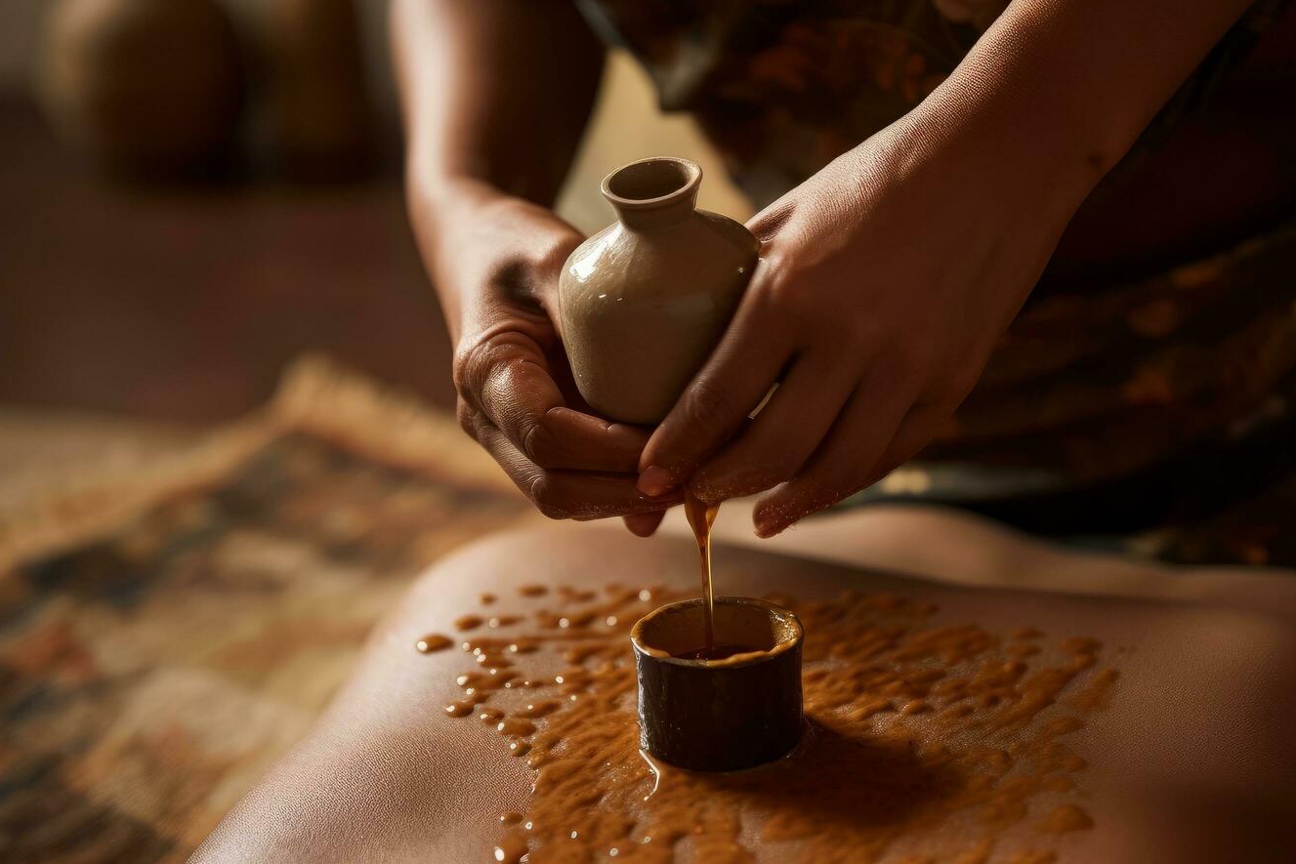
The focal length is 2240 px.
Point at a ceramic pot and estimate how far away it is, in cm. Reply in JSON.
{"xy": [652, 292], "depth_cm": 81.5}
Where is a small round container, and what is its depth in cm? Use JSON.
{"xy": [718, 688], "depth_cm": 84.4}
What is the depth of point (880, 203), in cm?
82.1
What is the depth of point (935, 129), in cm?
83.9
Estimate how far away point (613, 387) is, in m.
0.837
